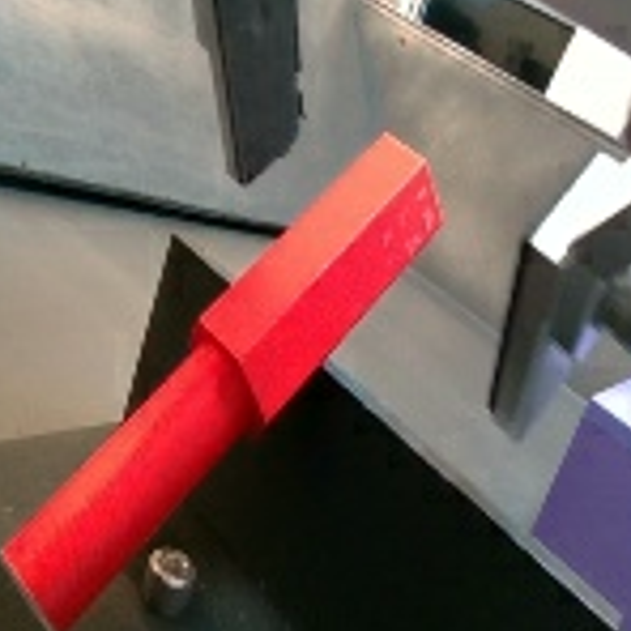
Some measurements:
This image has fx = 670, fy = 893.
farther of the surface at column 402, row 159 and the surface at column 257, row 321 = the surface at column 402, row 159
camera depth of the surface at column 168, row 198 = 36.7 centimetres
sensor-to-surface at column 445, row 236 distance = 58.0 centimetres
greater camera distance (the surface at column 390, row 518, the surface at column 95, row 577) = the surface at column 390, row 518
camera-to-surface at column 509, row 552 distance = 12.0 centimetres
